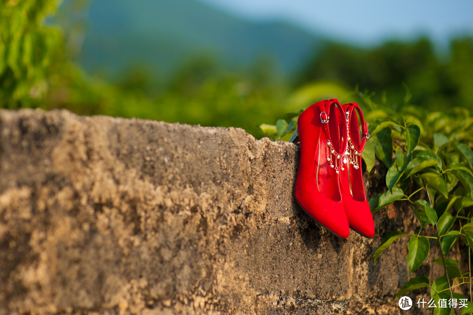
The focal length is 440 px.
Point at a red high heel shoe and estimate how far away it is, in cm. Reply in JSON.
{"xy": [322, 165], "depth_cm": 63.5}
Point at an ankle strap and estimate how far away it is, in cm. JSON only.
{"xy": [341, 120], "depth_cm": 67.7}
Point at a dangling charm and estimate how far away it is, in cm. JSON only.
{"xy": [332, 157], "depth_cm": 64.0}
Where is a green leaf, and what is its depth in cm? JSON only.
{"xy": [384, 147], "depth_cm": 71.2}
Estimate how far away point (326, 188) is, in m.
0.632
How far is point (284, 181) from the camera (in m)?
0.624
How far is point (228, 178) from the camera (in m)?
0.570
